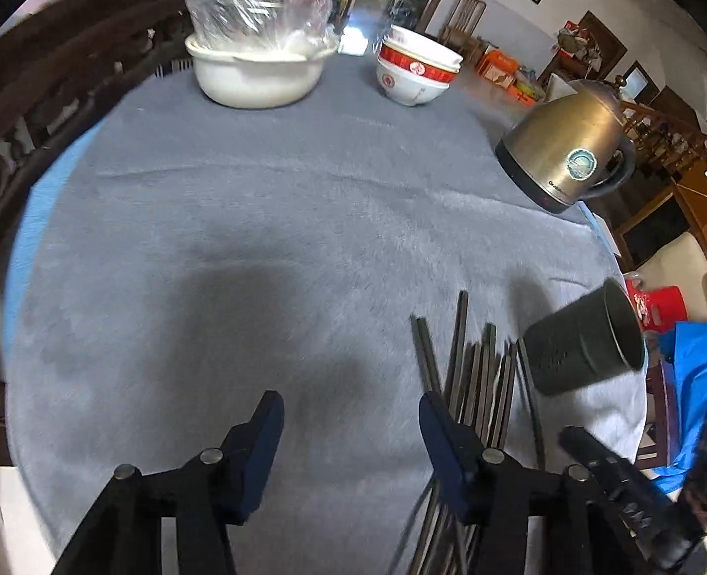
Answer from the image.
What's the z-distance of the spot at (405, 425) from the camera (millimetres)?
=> around 189 millimetres
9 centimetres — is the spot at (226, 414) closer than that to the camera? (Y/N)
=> N
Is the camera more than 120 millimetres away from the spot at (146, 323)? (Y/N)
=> Y
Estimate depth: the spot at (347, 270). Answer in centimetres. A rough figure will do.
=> around 23 centimetres
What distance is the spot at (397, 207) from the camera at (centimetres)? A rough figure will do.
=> around 28 centimetres
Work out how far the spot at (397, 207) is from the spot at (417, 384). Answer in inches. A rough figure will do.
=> around 6 inches
